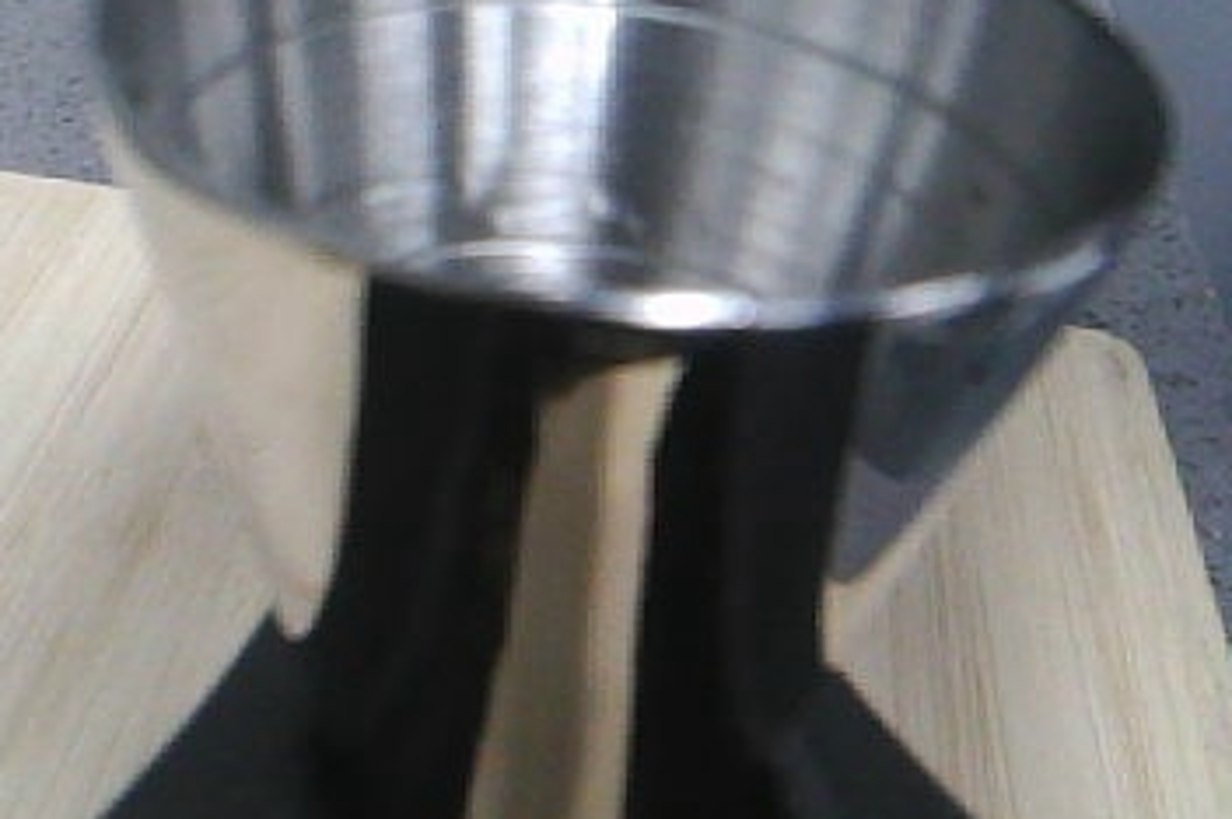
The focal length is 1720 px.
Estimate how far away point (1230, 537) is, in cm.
30.9
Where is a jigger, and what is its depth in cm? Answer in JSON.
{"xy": [621, 208], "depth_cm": 10.0}
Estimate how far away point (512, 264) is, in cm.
9.9
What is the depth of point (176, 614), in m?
0.24
